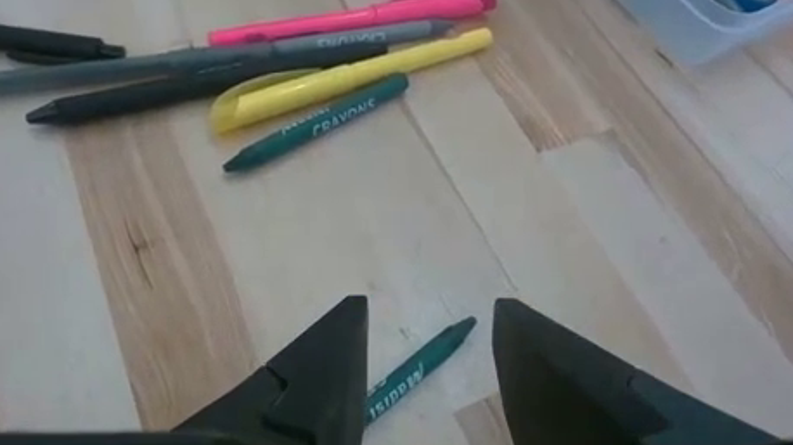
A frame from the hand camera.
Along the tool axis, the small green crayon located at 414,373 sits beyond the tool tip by 2 in.
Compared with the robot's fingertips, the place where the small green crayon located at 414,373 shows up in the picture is lower.
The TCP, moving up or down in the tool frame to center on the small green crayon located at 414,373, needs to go 2 in down.
